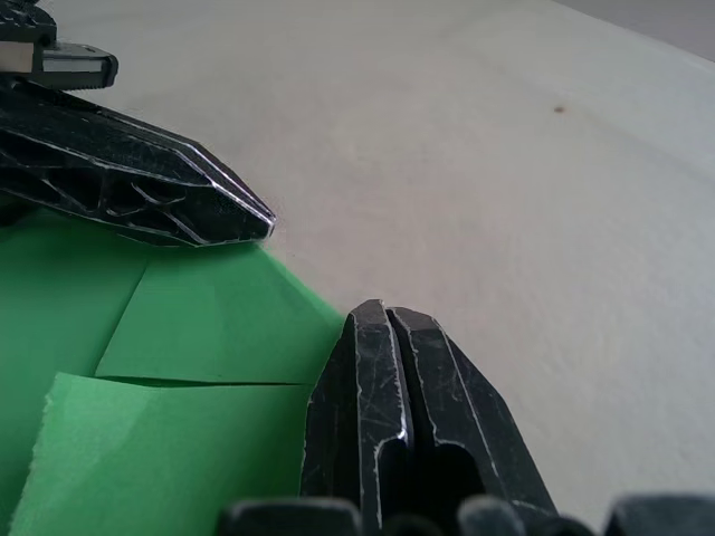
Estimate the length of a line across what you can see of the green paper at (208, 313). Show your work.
Actual span ≈ 5.1 cm
Edge pixels: (125, 312), (338, 315)
Apparent span = sqrt((338 - 125)^2 + (315 - 312)^2) = 213 px
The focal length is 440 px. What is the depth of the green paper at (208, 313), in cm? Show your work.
Distance = focal length * actual span / apparent span = 440 * 5.1 / 213 = 10.5 cm
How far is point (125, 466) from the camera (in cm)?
7.8
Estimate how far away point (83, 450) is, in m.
0.079
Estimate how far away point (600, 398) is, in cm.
9.4
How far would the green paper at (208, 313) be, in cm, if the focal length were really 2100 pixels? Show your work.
Distance = focal length * actual span / apparent span = 2100 * 5.1 / 213 = 50.3 cm
